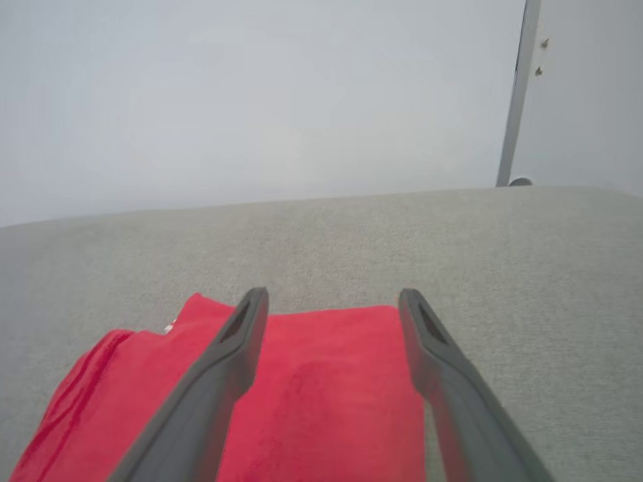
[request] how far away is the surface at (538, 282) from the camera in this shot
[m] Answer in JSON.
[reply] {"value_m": 0.256}
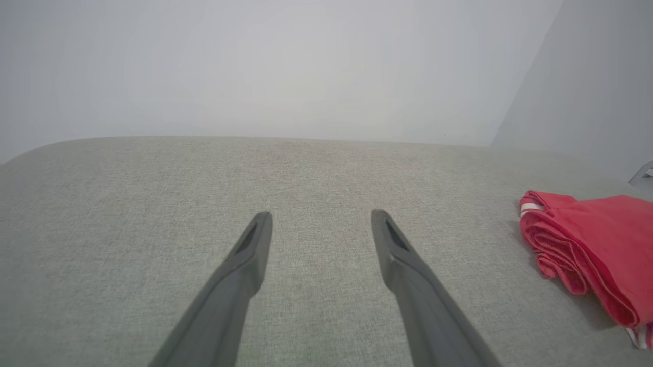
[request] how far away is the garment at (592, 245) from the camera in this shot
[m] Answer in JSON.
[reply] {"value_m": 0.219}
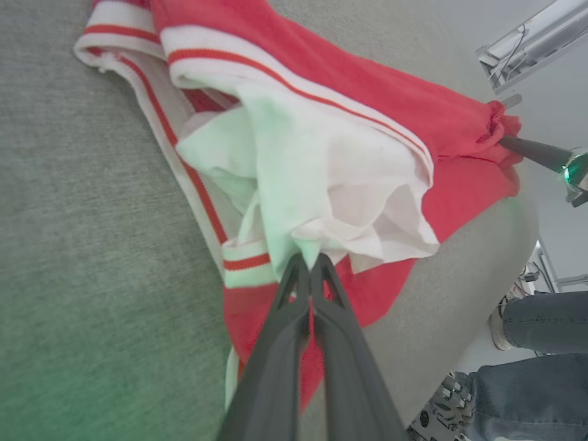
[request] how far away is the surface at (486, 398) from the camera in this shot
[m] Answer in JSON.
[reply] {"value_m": 0.578}
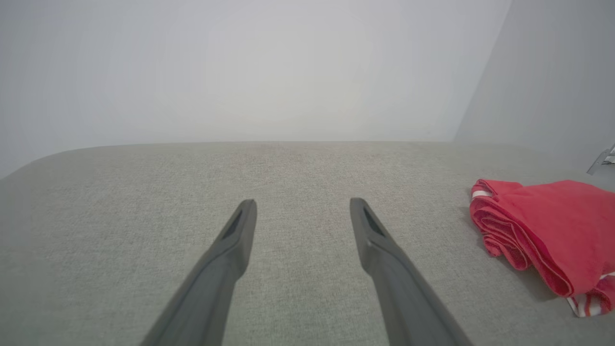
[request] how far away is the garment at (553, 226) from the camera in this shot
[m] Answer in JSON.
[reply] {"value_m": 0.230}
